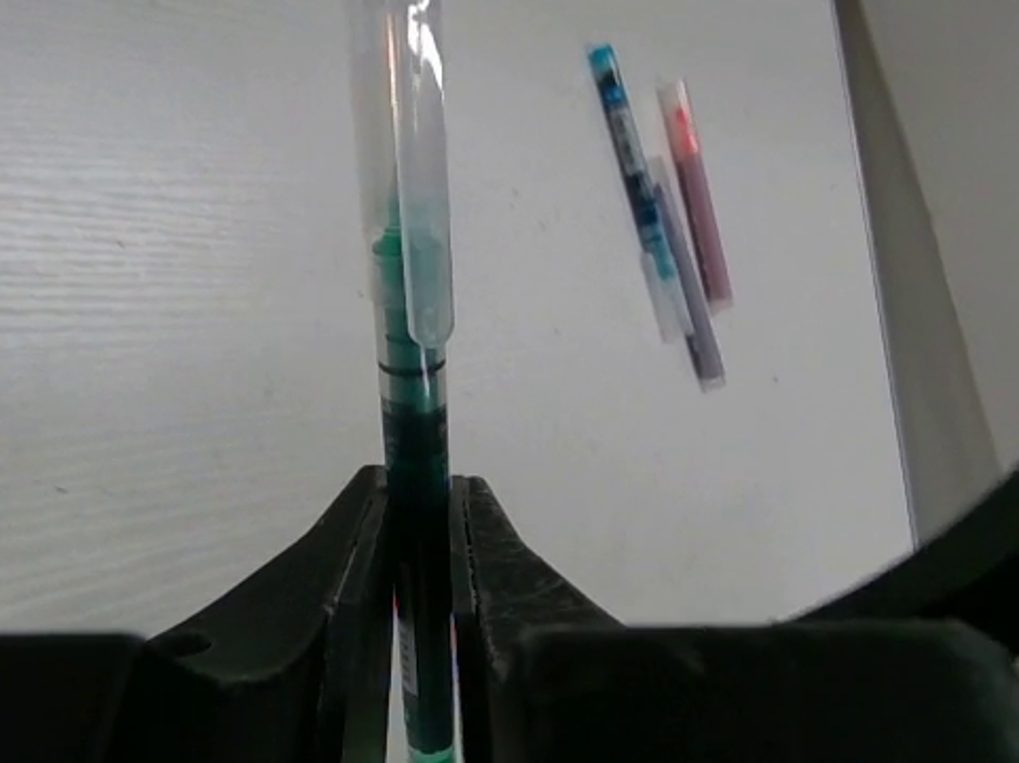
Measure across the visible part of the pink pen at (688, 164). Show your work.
True span ≈ 11.8 cm
Edges: (672, 86), (720, 309)
Span in the image = √((720 − 672)² + (309 − 86)²) = 228 px
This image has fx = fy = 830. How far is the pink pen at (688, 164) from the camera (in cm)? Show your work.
Distance = focal length × true span / span in the image = 830 × 11.8 / 228 = 43.0 cm
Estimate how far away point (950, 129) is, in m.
0.621
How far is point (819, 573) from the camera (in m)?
0.496
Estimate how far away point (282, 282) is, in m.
0.259
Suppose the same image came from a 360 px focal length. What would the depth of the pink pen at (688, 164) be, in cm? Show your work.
Distance = focal length × true span / span in the image = 360 × 11.8 / 228 = 18.6 cm
